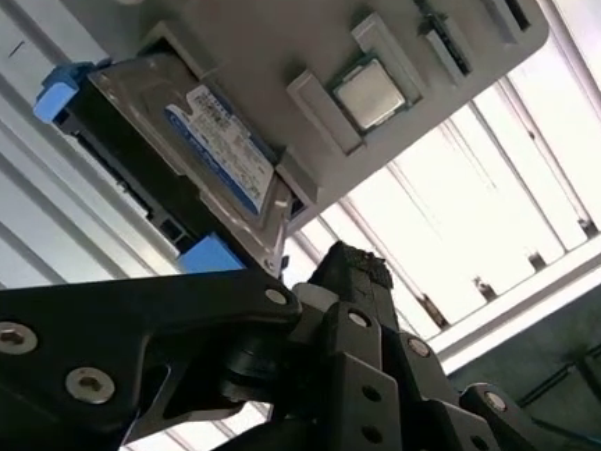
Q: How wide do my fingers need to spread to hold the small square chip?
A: 0.031 metres
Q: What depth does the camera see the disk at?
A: 0.235 metres
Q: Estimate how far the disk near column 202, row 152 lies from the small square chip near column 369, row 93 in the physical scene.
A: 0.129 metres
